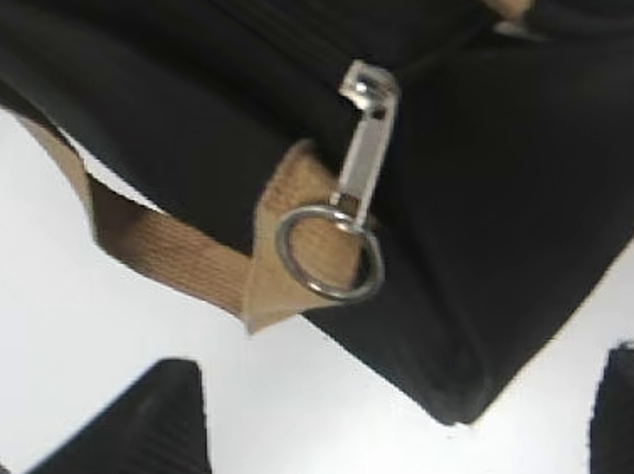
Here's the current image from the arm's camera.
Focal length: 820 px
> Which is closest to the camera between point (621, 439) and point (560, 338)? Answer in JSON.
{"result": "point (621, 439)"}
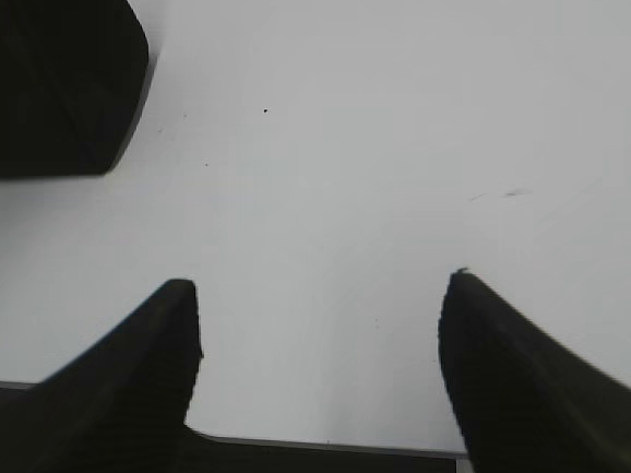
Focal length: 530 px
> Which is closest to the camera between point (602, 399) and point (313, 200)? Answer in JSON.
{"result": "point (602, 399)"}
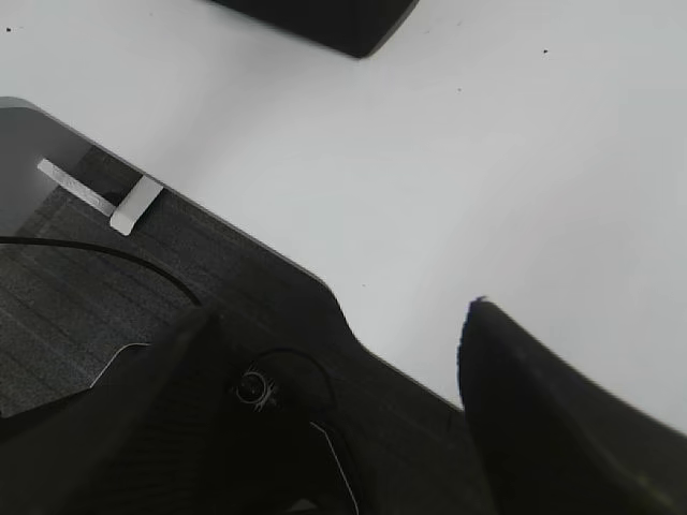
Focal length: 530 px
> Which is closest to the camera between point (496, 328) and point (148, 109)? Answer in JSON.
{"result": "point (496, 328)"}
